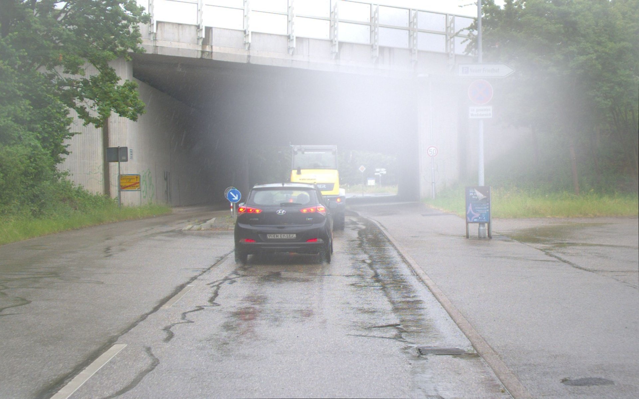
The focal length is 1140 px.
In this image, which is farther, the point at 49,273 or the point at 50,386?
the point at 49,273

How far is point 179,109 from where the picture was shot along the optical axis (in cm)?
6470

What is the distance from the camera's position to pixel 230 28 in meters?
55.5

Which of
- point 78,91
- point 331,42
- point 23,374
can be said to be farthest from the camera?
point 331,42

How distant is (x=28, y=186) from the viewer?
33316 millimetres

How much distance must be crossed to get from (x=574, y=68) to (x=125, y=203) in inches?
806

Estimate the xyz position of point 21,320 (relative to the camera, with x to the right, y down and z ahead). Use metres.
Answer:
(-3.11, 1.31, 11.95)

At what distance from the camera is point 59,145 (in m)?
37.0

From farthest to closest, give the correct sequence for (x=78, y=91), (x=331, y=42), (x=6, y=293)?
1. (x=331, y=42)
2. (x=78, y=91)
3. (x=6, y=293)

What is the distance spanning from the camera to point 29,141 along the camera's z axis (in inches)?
1339

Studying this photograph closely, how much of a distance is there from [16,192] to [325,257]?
1550 centimetres

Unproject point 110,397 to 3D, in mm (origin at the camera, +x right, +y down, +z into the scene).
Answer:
(-1429, 1389, 7870)

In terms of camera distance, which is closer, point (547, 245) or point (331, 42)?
point (547, 245)

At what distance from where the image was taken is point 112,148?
53152 millimetres

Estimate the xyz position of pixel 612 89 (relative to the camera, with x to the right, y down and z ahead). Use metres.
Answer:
(11.87, -4.24, 45.86)

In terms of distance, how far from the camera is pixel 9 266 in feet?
63.9

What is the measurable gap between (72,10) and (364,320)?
107 feet

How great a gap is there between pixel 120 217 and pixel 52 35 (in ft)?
26.1

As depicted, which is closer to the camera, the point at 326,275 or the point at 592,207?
the point at 326,275

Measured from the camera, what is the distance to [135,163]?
53674 mm

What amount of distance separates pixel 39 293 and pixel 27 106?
2040cm

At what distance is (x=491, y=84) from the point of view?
27496 millimetres

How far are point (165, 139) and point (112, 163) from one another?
767 cm
